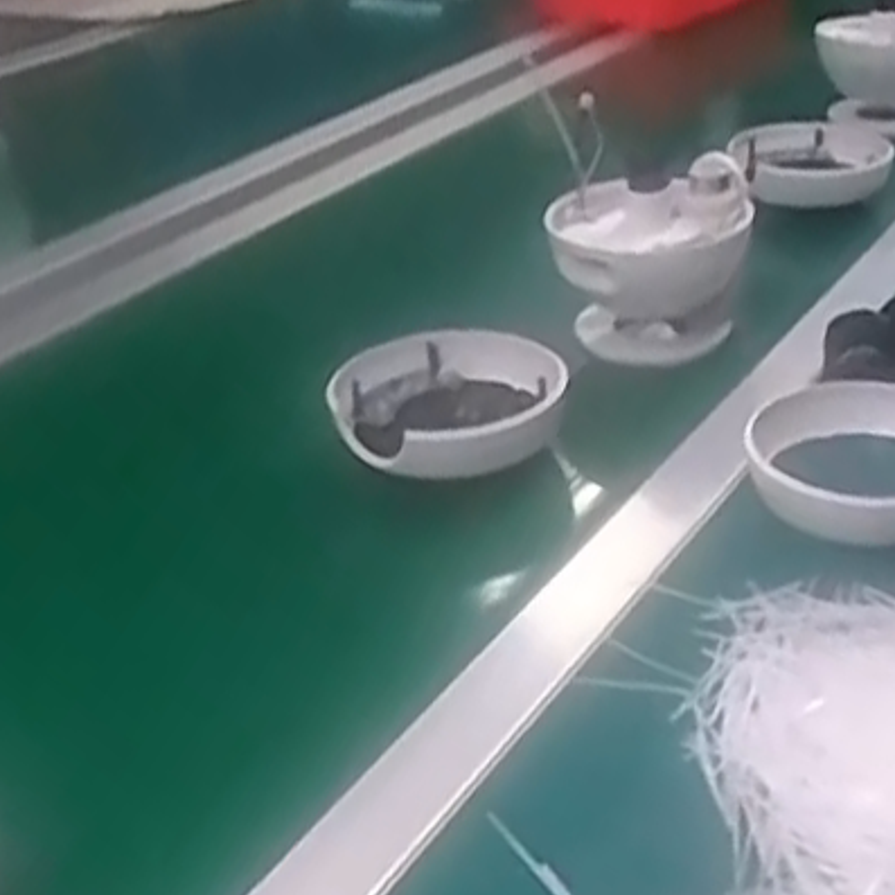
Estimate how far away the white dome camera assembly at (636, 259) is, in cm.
83.9
